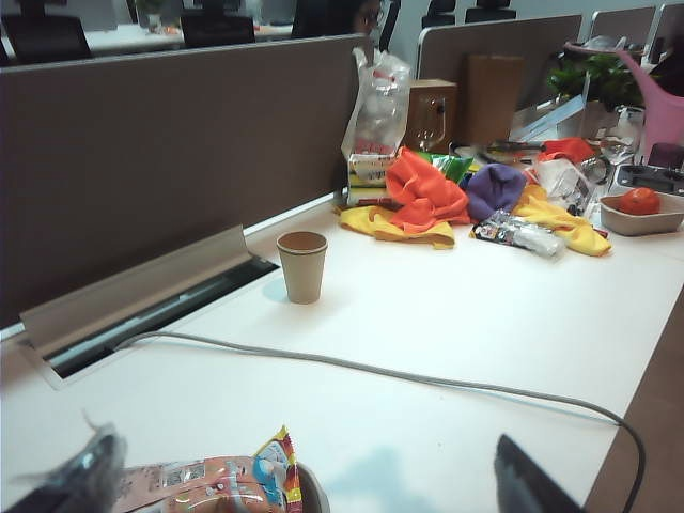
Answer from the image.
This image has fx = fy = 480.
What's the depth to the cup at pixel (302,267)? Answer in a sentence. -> It's roughly 72.7 cm from the lens.
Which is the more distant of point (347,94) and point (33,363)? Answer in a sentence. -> That would be point (347,94).
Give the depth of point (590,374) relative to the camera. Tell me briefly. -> Maybe 64.0 cm.
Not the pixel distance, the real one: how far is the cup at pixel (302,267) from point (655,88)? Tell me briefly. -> Straight line: 113.8 cm.
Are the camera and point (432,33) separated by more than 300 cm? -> no
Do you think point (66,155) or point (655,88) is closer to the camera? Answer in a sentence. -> Point (66,155) is closer to the camera.
